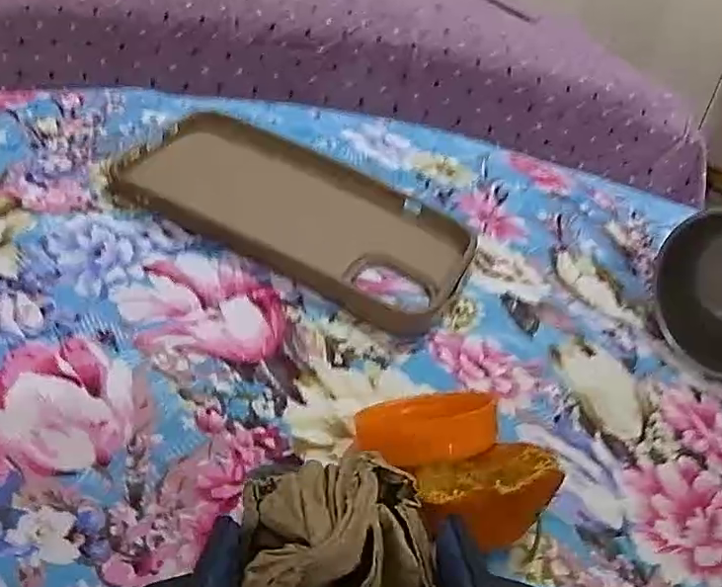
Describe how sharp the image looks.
Somewhat soft and blurry
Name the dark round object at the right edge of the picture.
A dark bowl or pan
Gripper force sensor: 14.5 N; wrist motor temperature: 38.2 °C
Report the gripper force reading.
14.5 N
How far from the camera would you say the crumpled brown paper wad seen at (339,575) is, in cm?
10.3 centimetres
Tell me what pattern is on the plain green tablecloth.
It isn't plain green; it's blue with flowers
